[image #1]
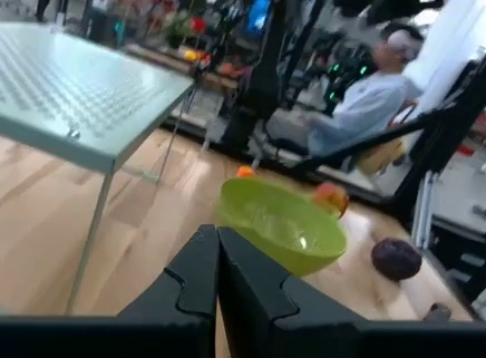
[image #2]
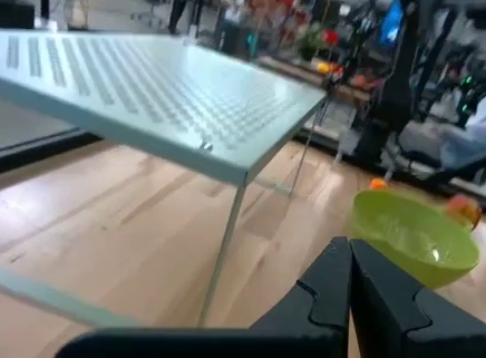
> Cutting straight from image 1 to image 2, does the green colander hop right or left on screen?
right
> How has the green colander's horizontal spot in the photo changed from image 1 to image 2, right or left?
right
